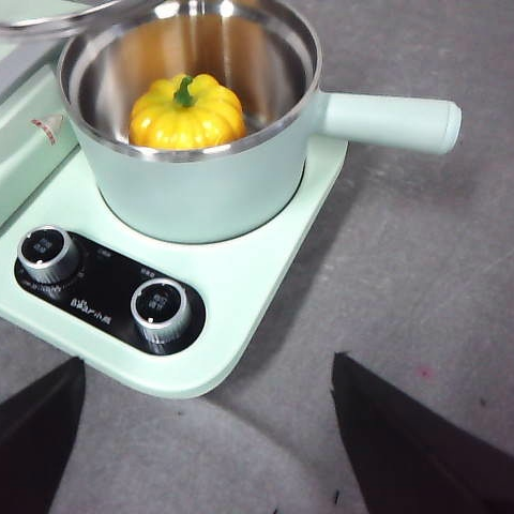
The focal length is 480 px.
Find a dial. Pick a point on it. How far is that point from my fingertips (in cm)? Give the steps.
Where the fingertips would meet: at (210, 371), depth ≈ 12.3 cm
Dial: at (49, 256), depth ≈ 29.7 cm
Ahead = object depth - fingertip depth = 29.7 - 12.3 = 17.4 cm
Right of the fingertips ≈ -9.7 cm
Down from the fingertips ≈ -2.9 cm
Straight-line distance = √(ahead² + right² + down²) = √(17.4² + (-9.7)² + (-2.9)²) = 20.1 cm
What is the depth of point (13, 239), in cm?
33.0
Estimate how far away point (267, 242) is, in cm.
31.6
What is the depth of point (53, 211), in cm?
34.1
